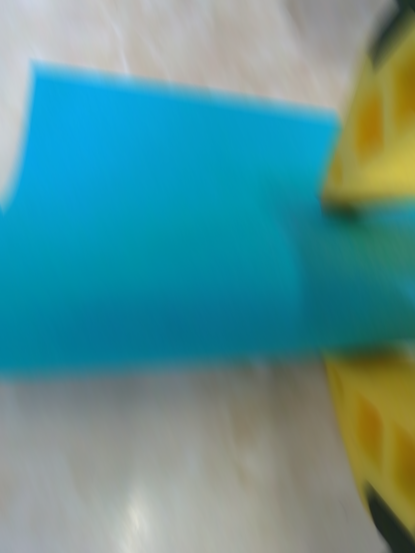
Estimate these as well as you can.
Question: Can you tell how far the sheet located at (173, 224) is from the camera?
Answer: approx. 8.1 centimeters

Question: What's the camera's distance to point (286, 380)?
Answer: approx. 8.3 centimeters

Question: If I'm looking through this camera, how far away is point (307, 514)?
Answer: approx. 7.3 centimeters

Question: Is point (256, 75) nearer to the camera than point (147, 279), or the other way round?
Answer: point (147, 279)

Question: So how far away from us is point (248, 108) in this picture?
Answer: approx. 11.3 centimeters

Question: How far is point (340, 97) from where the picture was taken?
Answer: approx. 13.2 centimeters

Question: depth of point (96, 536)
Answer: approx. 6.2 centimeters

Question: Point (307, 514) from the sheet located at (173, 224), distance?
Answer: approx. 7.2 centimeters

